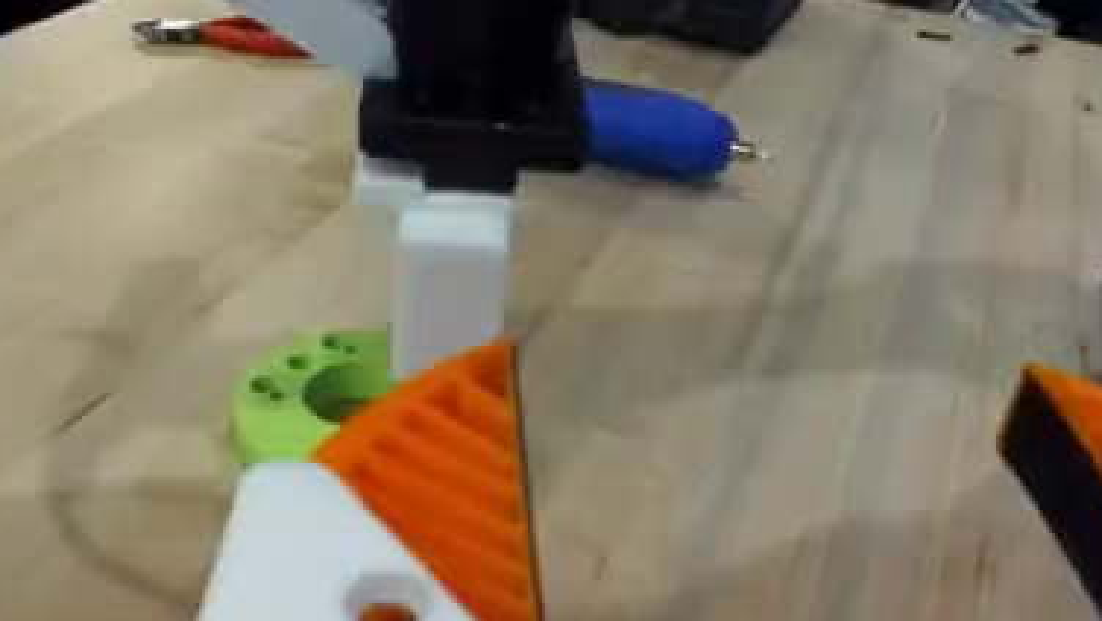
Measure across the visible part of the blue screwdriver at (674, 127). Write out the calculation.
Real span ≈ 4.5 cm
Endpoints: (665, 175), (681, 95)
Span in pixels = √((681 - 665)² + (175 - 95)²) = 82 px
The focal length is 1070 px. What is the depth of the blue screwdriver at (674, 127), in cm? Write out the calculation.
Depth = focal length × real span / span in pixels = 1070 × 4.5 / 82 = 58.7 cm
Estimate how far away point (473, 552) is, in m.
0.147
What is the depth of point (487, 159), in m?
0.302
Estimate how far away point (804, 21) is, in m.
0.862
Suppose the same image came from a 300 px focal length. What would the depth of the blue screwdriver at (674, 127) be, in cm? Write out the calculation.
Depth = focal length × real span / span in pixels = 300 × 4.5 / 82 = 16.5 cm
